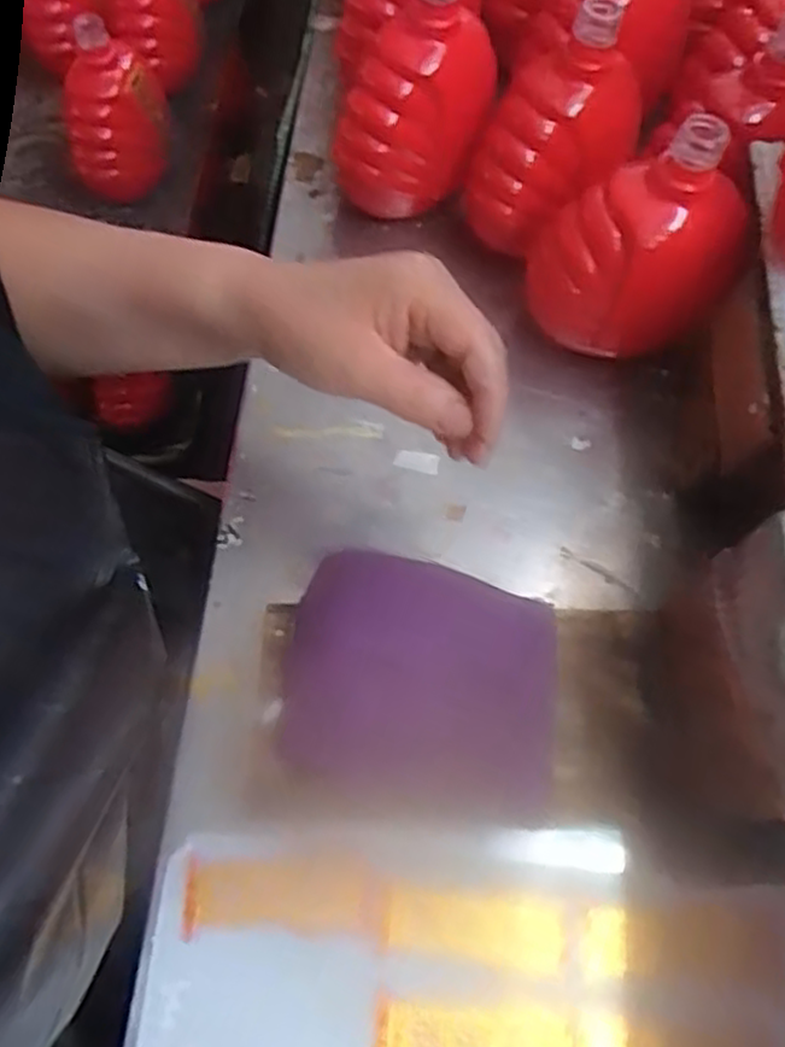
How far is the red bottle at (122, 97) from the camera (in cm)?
75.2
